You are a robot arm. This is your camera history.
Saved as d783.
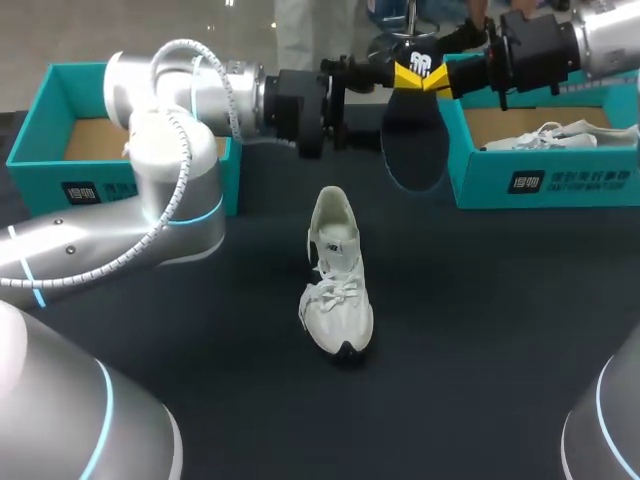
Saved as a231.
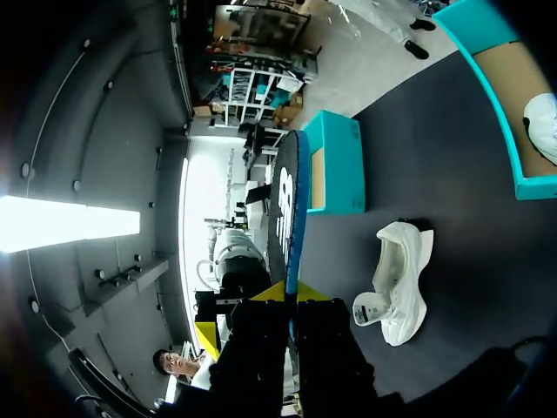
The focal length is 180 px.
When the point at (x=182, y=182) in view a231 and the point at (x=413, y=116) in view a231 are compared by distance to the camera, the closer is the point at (x=413, y=116) in view a231.
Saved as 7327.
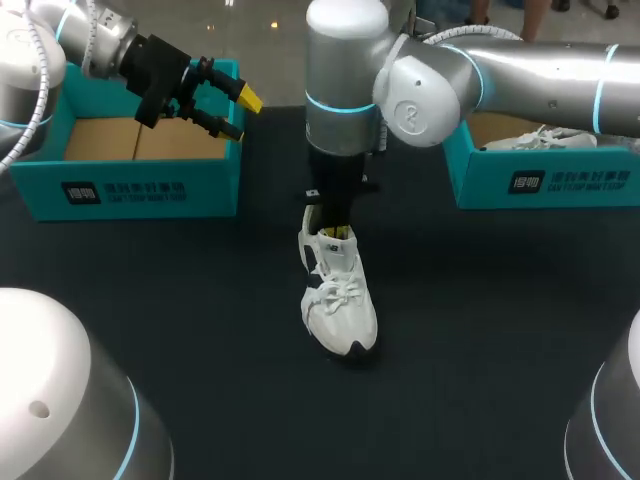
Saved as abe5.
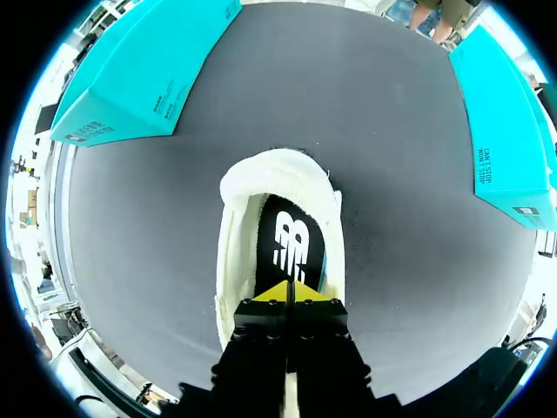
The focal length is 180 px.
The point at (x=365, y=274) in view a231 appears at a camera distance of 49.0 centimeters.
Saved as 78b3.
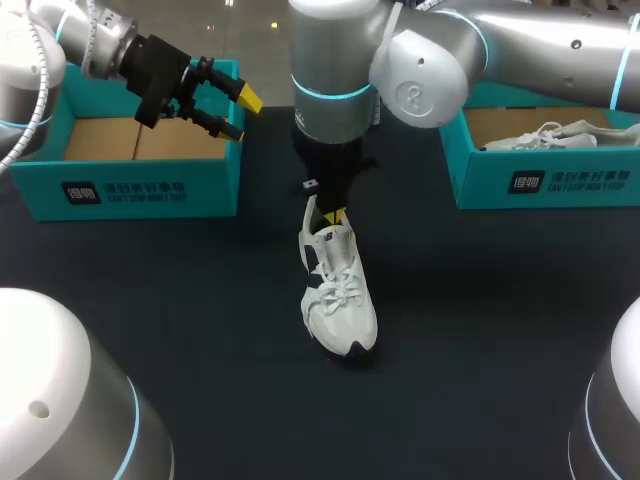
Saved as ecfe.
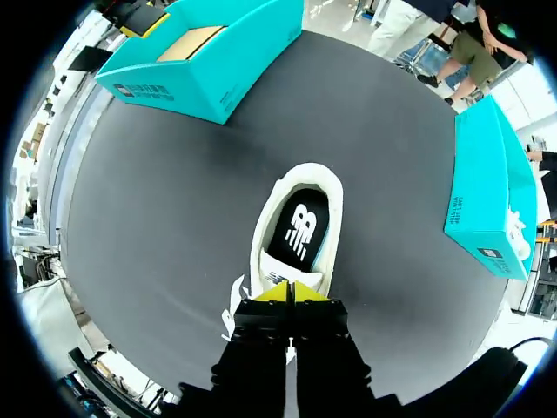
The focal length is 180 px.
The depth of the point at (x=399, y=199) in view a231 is 38.3 centimeters.
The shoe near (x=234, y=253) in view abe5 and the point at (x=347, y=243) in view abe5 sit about 11.6 centimeters from each other.
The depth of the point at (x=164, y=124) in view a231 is 357.8 centimeters.
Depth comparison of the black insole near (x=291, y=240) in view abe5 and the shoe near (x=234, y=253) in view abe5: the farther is the black insole.
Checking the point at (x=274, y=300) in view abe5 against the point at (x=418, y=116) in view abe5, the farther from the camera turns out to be the point at (x=418, y=116) in view abe5.
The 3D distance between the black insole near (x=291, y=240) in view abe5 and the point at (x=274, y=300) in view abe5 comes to 6.5 centimeters.
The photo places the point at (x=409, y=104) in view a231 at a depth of 31.9 centimeters.
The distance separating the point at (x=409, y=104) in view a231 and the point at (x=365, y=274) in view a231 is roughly 48.2 centimeters.
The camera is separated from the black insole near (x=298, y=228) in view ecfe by 20.6 centimeters.
